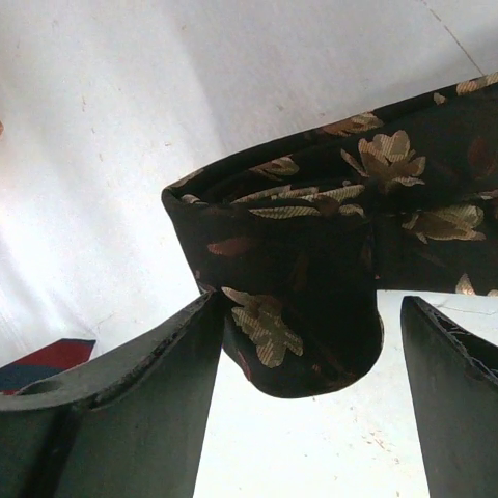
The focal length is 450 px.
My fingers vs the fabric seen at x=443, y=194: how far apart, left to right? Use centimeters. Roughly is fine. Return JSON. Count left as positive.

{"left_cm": -5}

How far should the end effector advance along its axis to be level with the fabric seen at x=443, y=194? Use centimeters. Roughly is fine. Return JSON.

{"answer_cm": 3}

